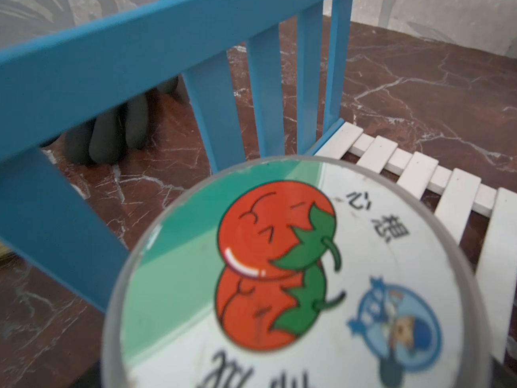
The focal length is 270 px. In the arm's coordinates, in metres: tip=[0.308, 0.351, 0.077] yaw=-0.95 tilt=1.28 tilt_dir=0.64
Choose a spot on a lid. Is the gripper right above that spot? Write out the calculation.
Lid: at (225, 311)
Spot straight below the gripper: (297, 318)
Gap right in the picture ≈ -0.012 m
Gap up in the picture ≈ -0.013 m (measured parallel to the ground, though from here the point appears above the landing spot)
Picture right, in the arm's axes = (cos(yaw), sin(yaw)) = (cos(-0.95), sin(-0.95)) = (0.582, -0.813)
Picture up, in the arm's axes = (-sin(yaw), cos(yaw)) = (0.813, 0.582)
Move = gap right * picture right + gap up * picture up = -0.012 * (0.582, -0.813) + (-0.013) * (0.813, 0.582) = (-0.018, 0.002) m
New position = tip + move = (0.308, 0.351) + (-0.018, 0.002) = (0.290, 0.353) m
Length of the move = sqrt((-0.018)^2 + 0.002^2) = 0.018 m
Lined up (within 0.02 m)? 0.018 < 0.02, so yes
